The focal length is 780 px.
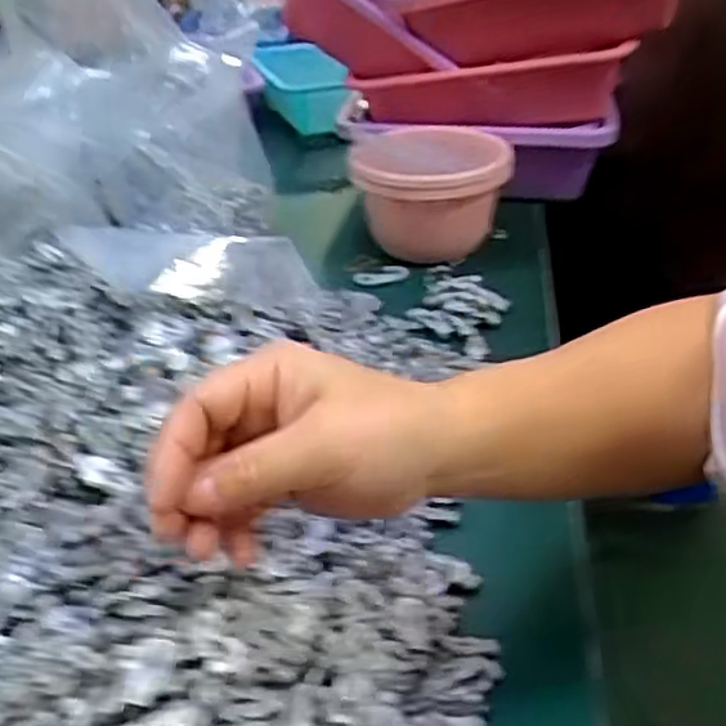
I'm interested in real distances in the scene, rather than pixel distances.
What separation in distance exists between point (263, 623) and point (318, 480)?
87 mm

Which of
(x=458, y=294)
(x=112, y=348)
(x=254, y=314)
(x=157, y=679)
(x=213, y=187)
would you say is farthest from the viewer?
(x=213, y=187)

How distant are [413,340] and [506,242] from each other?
194 millimetres

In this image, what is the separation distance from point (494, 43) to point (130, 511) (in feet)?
1.72

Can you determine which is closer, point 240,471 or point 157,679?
point 240,471

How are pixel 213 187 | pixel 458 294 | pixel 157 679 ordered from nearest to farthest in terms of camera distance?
1. pixel 157 679
2. pixel 458 294
3. pixel 213 187

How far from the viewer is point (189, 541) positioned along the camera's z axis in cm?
28.3

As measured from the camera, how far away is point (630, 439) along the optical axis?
0.35 m

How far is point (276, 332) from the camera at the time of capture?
54.2 centimetres

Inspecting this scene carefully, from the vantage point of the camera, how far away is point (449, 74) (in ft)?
2.35

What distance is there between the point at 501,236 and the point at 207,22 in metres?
0.78

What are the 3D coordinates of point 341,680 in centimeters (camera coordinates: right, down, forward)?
(-0.9, 13.5, 33.0)

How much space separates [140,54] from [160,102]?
0.17m

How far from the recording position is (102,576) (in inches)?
13.27

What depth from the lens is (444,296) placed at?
2.091ft

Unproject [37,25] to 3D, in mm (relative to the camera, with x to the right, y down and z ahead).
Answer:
(-339, -353, 811)

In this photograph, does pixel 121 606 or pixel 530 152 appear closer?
pixel 121 606

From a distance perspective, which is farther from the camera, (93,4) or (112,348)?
(93,4)

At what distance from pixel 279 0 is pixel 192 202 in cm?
62.8

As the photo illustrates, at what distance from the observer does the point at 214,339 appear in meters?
0.47

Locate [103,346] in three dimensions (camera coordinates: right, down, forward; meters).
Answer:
(-0.162, -0.010, 0.486)

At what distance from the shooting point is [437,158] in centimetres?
68.3

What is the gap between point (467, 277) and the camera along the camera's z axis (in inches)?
25.51
